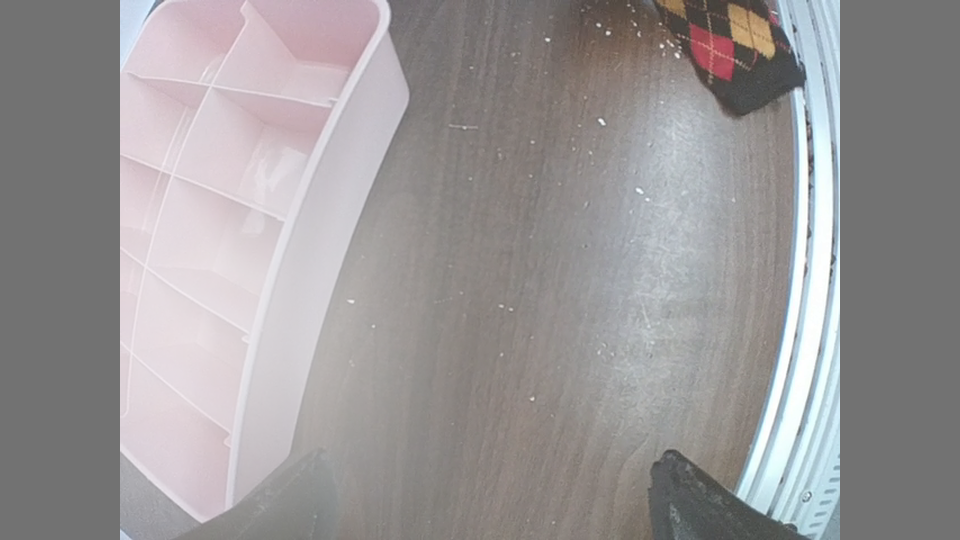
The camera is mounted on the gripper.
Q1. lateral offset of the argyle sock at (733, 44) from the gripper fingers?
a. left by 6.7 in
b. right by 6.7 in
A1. b

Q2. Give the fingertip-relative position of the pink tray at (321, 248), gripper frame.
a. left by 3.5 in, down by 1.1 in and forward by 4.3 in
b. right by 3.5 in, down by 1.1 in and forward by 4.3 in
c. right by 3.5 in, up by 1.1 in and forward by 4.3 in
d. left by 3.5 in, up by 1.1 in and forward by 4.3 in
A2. d

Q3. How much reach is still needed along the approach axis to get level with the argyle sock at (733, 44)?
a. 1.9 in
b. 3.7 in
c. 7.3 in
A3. c

